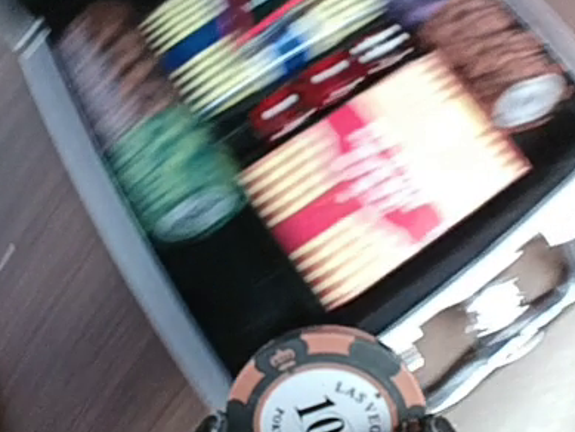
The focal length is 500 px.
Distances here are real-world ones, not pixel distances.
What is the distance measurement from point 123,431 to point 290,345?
151mm

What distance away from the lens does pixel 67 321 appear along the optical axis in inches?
8.46

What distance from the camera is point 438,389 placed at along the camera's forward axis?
189 millimetres

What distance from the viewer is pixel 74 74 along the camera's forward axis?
19.9 cm

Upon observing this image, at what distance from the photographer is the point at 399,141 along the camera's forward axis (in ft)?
0.629

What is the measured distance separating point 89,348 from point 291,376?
15.4 cm

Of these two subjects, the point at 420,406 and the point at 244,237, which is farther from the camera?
the point at 244,237

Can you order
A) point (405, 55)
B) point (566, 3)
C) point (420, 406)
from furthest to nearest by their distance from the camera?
point (566, 3) > point (405, 55) > point (420, 406)

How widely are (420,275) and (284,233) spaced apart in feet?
0.175

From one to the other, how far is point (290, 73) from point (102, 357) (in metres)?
0.153

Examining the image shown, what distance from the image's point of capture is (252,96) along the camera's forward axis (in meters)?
0.213

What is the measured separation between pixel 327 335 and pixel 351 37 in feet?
0.528

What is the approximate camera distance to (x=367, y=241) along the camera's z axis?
185 mm

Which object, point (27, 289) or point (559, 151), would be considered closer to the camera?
point (559, 151)

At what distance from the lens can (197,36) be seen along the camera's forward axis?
0.213m

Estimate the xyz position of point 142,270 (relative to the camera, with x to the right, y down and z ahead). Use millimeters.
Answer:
(-55, 21, 185)

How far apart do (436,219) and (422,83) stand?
58 millimetres

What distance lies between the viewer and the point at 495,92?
7.26 inches

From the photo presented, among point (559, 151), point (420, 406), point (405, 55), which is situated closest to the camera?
point (420, 406)

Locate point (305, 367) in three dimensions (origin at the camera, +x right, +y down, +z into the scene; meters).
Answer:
(0.003, 0.029, 0.091)

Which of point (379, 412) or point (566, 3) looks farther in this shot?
point (566, 3)

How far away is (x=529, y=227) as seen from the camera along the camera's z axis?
6.76 inches

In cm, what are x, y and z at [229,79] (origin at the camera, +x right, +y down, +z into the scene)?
(-2.5, -5.9, 20.8)
